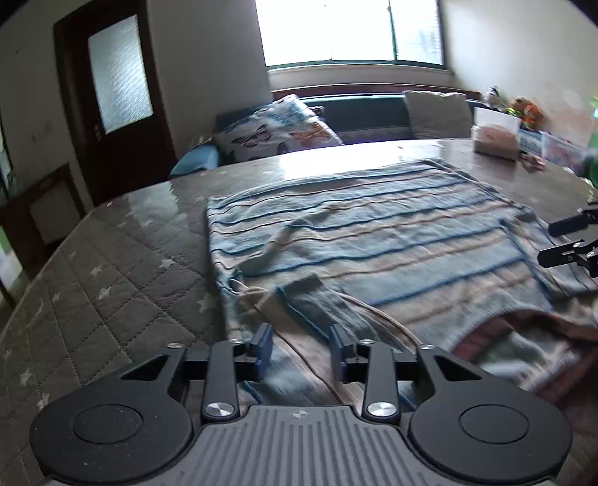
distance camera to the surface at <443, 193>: 35.3 centimeters
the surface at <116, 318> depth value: 22.1 centimeters
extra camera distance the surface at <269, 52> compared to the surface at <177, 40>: 73.6 centimeters
